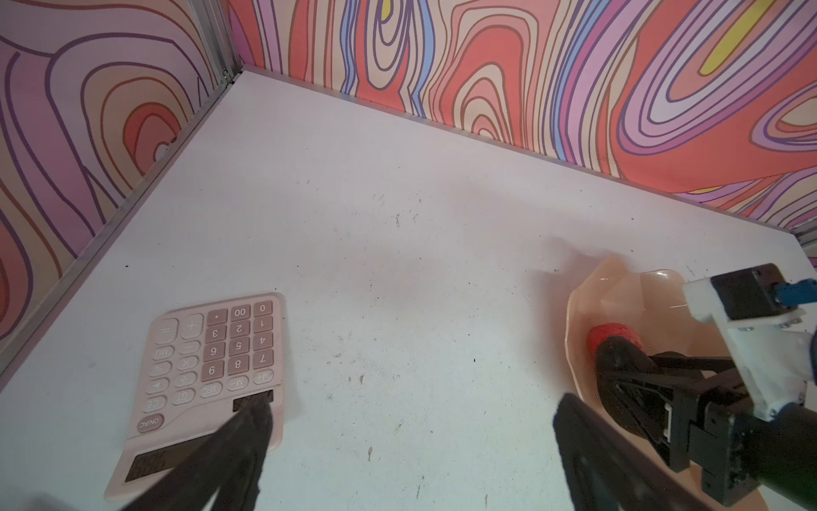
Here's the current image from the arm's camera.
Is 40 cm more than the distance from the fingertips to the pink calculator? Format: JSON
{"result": true}
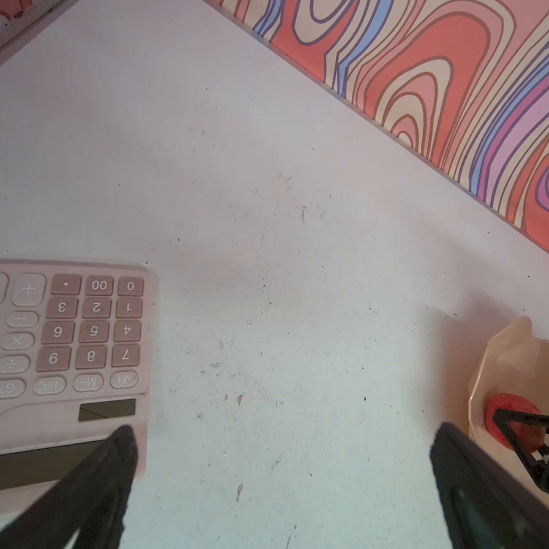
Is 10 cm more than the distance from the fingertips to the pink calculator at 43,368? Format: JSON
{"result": false}
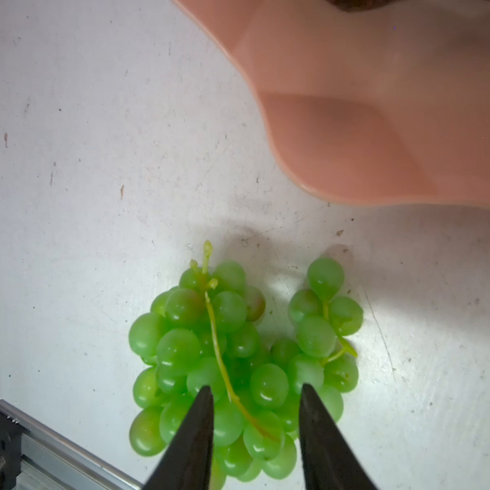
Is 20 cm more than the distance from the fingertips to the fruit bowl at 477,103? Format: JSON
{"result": true}
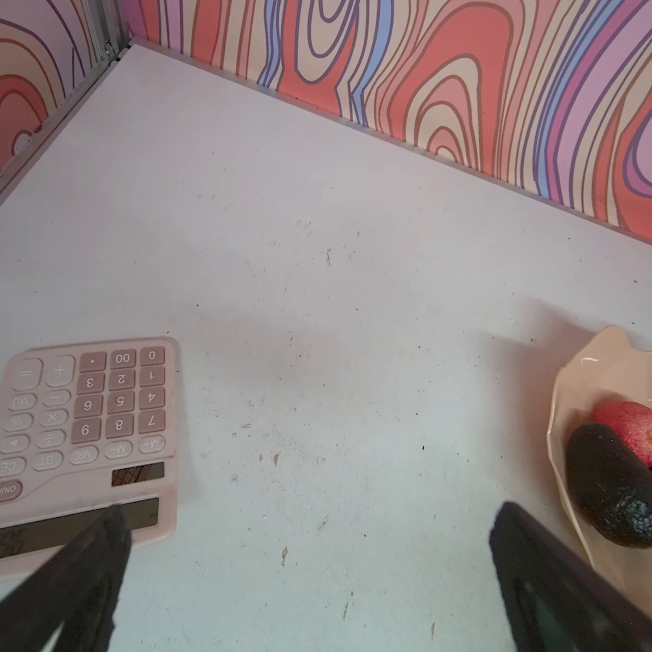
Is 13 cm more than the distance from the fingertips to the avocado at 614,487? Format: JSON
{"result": false}
